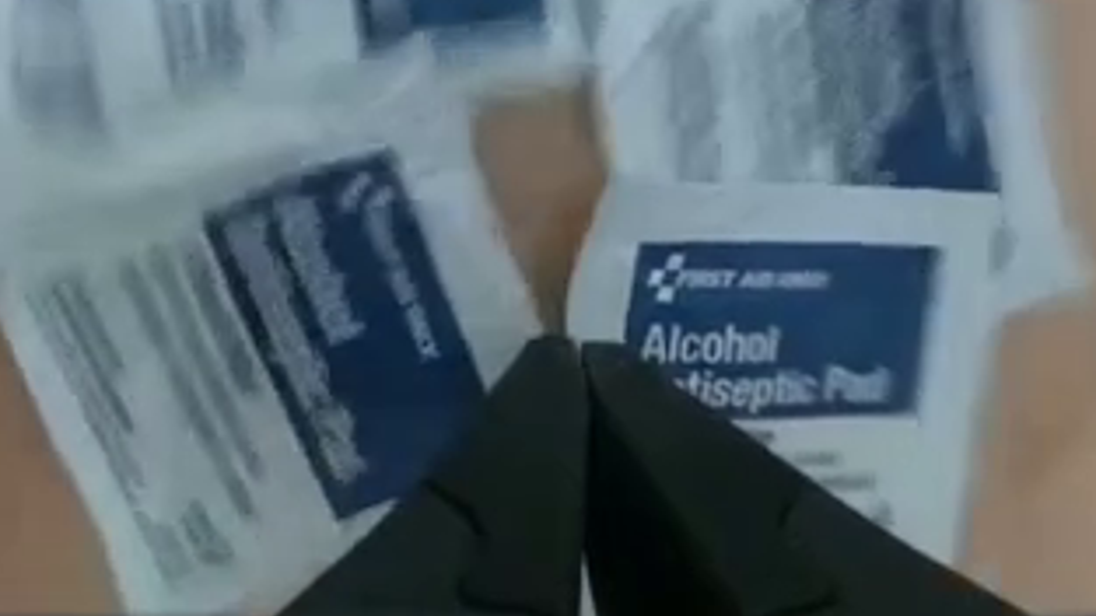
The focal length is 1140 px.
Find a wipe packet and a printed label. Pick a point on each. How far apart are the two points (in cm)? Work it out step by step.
Wipe packet: pixel (264, 306), depth ≈ 11.0 cm
Printed label: pixel (316, 243), depth ≈ 11.0 cm
Offset in the image plane ≈ 0.8 cm
Depth offset = 11.0 - 11.0 = 0.0 cm
Total distance = sqrt(offset in the image plane^2 + depth offset^2) = sqrt(0.8^2 + 0.0^2) = 0.8 cm
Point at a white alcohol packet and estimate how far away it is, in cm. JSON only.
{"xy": [814, 29], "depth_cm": 11.7}
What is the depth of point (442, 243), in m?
0.11
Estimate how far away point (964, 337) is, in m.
0.12
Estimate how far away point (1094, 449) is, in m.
0.13
